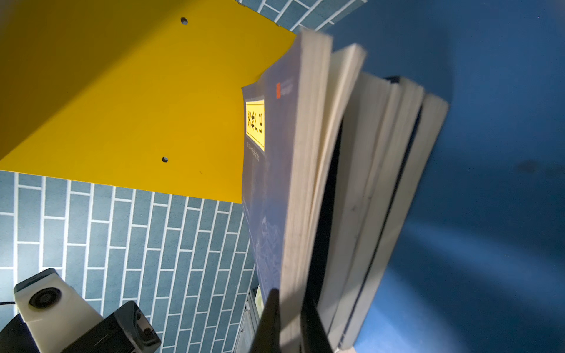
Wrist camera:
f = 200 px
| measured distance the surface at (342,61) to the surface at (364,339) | 13 cm |
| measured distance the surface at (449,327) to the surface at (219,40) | 26 cm |
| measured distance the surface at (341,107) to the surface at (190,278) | 71 cm |
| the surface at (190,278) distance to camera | 62 cm |
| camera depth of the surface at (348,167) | 8 cm |
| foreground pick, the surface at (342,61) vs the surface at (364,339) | the surface at (342,61) |
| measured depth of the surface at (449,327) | 8 cm |
